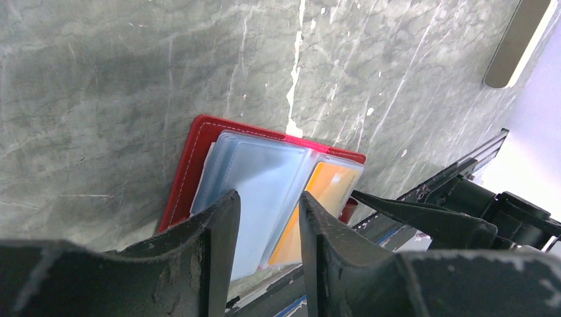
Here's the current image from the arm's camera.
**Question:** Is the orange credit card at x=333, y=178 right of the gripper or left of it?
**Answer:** The orange credit card at x=333, y=178? right.

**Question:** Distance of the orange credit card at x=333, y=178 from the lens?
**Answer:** It's about 0.21 metres away.

